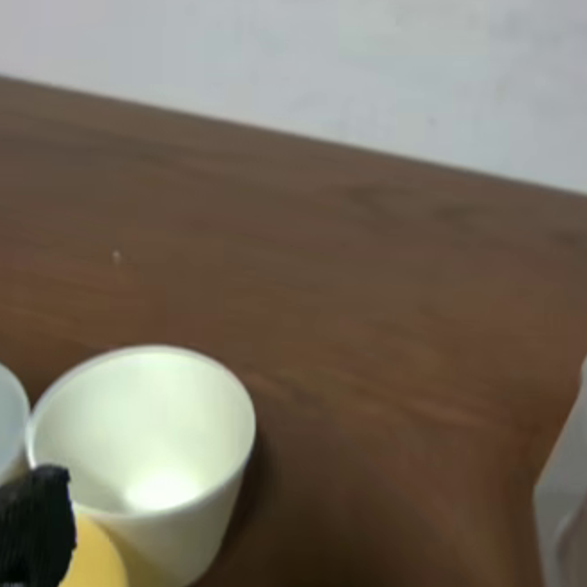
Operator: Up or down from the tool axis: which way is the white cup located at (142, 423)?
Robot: Down
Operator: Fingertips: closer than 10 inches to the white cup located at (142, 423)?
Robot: Yes
